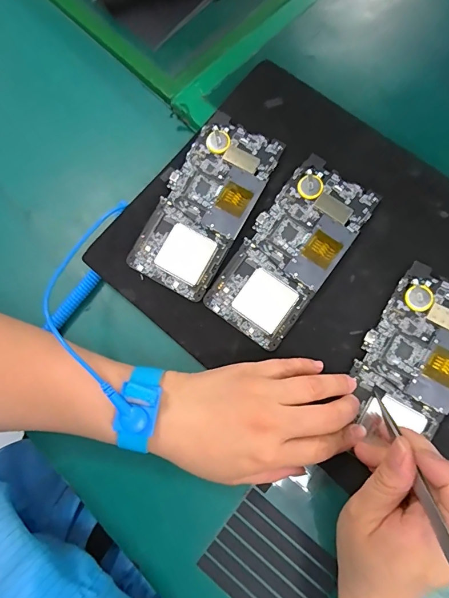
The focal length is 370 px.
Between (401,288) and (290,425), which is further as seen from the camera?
(401,288)

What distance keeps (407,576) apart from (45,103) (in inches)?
31.54

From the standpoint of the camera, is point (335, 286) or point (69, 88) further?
point (69, 88)

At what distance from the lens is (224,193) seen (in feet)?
1.042

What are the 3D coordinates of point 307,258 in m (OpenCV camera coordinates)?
(0.067, -0.033, 0.305)

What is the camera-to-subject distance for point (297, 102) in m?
0.333

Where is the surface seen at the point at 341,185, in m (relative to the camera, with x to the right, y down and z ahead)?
(0.096, -0.094, 0.309)

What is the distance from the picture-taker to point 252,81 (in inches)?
13.17

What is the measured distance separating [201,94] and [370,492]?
0.354 m

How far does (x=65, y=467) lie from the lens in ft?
1.006

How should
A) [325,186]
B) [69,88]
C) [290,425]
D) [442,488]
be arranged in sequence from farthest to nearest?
1. [69,88]
2. [325,186]
3. [290,425]
4. [442,488]

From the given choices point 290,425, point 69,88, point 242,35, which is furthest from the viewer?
point 69,88

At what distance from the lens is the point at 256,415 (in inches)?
9.81

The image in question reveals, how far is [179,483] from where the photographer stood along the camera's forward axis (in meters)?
0.299

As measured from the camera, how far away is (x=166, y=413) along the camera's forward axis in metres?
0.253

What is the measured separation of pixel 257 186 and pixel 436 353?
19.3 cm

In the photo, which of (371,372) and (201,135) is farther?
(201,135)

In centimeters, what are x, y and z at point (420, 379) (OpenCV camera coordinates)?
(14.8, 6.1, 28.3)

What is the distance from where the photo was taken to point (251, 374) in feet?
0.887

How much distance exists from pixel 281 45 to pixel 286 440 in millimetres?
365

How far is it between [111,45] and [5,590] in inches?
16.99

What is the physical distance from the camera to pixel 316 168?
31.2cm

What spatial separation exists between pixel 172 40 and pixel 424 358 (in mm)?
370
